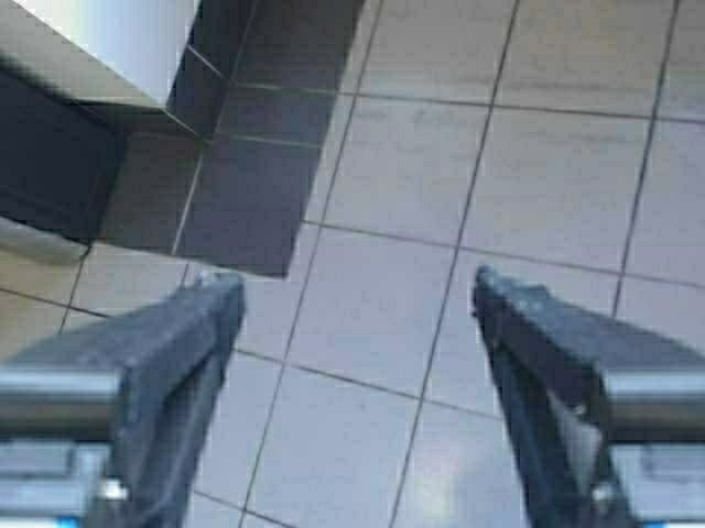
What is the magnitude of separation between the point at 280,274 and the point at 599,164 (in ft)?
2.095

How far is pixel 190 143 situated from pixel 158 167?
0.091 meters

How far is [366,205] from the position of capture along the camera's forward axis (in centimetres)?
138.1

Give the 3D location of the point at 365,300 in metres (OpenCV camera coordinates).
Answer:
(-0.034, 0.103, 1.342)

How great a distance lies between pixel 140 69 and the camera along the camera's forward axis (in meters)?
1.272

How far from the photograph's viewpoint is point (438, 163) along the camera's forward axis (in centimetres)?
134.9

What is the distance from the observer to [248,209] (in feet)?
4.823

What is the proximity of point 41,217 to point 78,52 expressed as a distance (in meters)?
0.428

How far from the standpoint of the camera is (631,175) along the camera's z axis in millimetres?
1226

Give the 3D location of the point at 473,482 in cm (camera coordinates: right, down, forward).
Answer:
(15.4, 40.5, 121.5)

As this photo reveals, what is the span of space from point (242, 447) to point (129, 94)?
0.709 meters

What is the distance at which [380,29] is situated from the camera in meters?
1.449

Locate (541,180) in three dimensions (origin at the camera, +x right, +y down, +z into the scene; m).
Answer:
(0.283, -0.117, 1.277)

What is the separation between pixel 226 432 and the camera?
1.387m

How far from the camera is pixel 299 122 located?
1470 mm

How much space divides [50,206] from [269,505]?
752mm

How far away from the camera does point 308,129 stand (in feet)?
4.786

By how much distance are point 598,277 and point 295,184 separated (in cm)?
61.7
